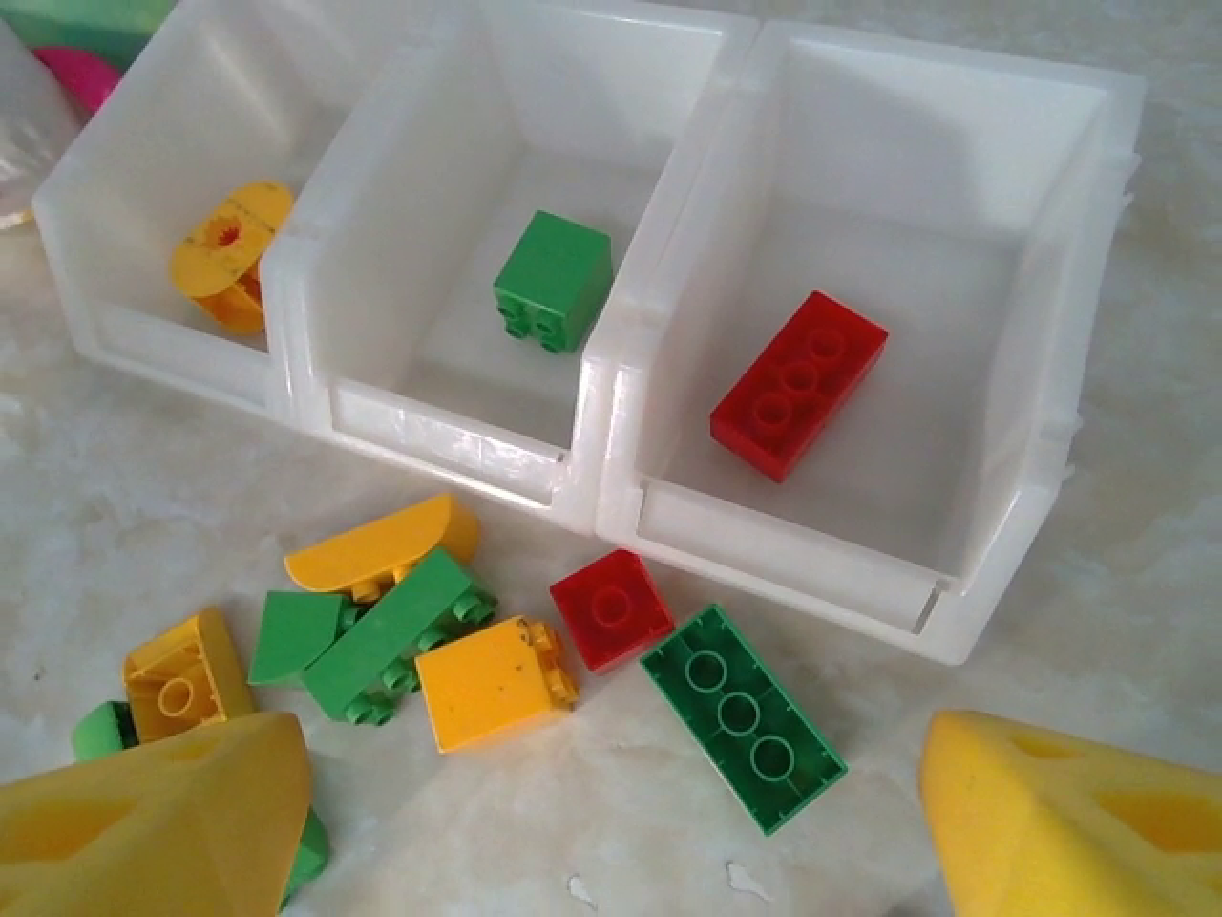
Q: Estimate the physical length of the long red brick at x=797, y=383 from the picture. (in inches) Digits only.
A: 2.6
Q: What's the grasp width for the long red brick at x=797, y=383 in inches? Digits only.
A: 1.3
Q: Can you estimate how wide the small red brick at x=611, y=606 actually is in inches? Digits only.
A: 1.3
Q: The upside-down green brick at x=741, y=713 is how far from the camera in inches? Digits only.
A: 9.2
